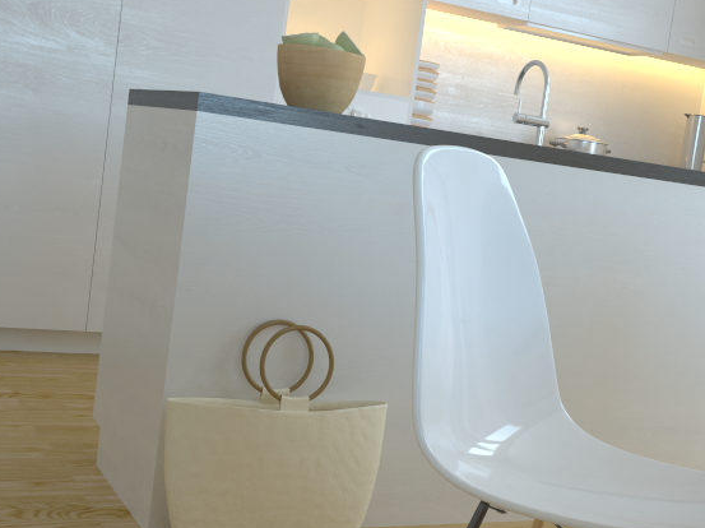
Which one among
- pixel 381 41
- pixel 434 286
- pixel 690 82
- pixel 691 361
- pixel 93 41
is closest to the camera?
pixel 434 286

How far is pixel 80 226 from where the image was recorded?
13.4 feet

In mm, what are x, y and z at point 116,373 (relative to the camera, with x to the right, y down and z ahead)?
(-570, 265, 2793)

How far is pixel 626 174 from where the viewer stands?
2.84 metres

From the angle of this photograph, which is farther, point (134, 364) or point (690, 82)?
point (690, 82)

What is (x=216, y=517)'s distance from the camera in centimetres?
236

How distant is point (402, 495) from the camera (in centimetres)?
270

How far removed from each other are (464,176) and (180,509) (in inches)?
42.0

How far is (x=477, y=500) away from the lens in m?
2.79

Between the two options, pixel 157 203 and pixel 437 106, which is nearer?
pixel 157 203

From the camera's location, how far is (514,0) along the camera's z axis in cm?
493

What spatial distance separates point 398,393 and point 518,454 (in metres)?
1.02

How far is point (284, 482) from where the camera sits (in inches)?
94.5

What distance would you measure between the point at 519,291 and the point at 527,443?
234 millimetres

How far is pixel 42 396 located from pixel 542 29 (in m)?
2.82

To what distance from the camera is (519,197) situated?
107 inches

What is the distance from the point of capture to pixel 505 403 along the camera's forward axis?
5.54 ft

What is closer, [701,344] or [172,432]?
[172,432]

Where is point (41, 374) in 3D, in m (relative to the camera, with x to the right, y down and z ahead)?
(-1.03, 0.37, 3.84)

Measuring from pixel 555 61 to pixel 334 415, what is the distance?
349cm

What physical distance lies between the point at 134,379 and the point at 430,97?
8.74 ft

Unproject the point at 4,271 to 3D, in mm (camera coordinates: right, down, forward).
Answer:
(-1200, 25, 4012)

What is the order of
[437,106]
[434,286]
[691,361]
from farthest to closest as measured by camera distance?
1. [437,106]
2. [691,361]
3. [434,286]
